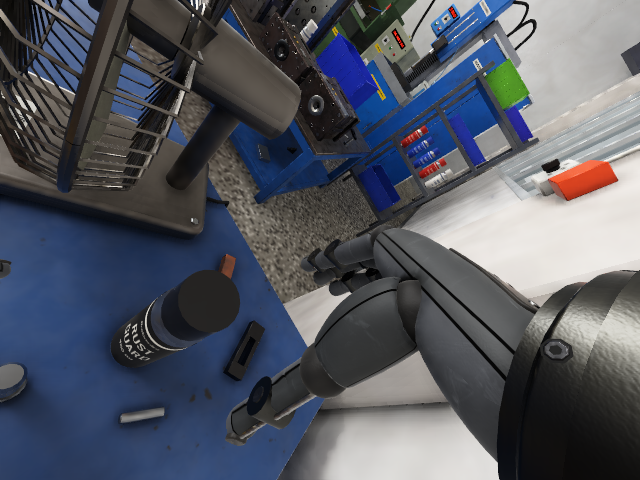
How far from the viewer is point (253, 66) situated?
0.312 m

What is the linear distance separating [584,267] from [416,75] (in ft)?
11.097

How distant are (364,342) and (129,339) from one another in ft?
1.069

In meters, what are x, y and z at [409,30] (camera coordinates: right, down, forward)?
(1.525, -3.570, 4.445)

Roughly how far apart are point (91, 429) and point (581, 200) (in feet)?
3.085

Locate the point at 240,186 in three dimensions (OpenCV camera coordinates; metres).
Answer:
(-0.512, -0.345, 1.680)

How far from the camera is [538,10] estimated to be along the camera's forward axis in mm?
3657

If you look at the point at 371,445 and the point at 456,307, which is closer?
the point at 456,307

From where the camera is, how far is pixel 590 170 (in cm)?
58.1

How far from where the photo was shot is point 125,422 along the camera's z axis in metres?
0.322

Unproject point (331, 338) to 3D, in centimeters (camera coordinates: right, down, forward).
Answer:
(0.4, 3.1, 8.3)

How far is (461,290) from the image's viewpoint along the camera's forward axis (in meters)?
0.067

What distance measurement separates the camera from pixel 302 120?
1.445 m

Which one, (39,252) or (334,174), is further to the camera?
(334,174)

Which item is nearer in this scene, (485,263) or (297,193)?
(485,263)

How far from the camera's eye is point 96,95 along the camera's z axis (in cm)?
15.1

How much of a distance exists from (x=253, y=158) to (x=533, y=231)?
4.993ft

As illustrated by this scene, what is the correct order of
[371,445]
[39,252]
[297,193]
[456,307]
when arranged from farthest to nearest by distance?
[297,193]
[371,445]
[39,252]
[456,307]

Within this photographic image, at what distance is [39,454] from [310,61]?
68.24 inches

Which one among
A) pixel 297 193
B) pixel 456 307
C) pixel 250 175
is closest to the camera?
pixel 456 307

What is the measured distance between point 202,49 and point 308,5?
2.024m

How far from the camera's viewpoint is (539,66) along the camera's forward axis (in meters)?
3.811

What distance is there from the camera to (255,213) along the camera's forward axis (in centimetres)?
167.6
